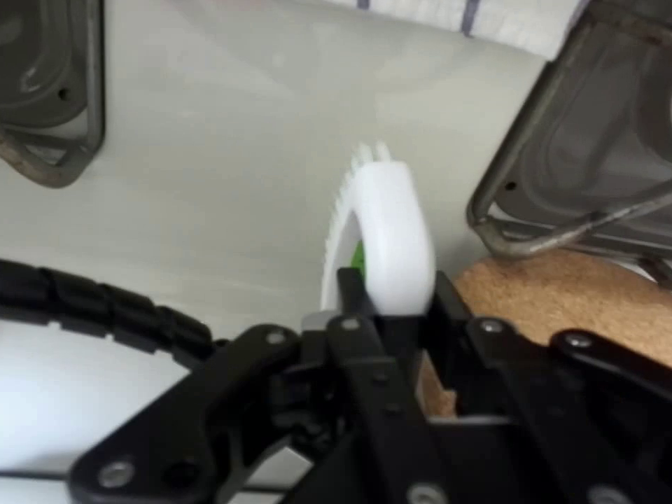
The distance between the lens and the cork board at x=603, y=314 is 10.0 in.
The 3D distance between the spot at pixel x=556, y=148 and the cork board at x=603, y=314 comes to 3.2 in.
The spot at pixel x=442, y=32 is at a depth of 7.7 in.
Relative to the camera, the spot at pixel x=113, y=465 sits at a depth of 3.1 in.
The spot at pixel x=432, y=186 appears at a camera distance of 9.6 in.
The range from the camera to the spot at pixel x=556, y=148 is 9.8 in.
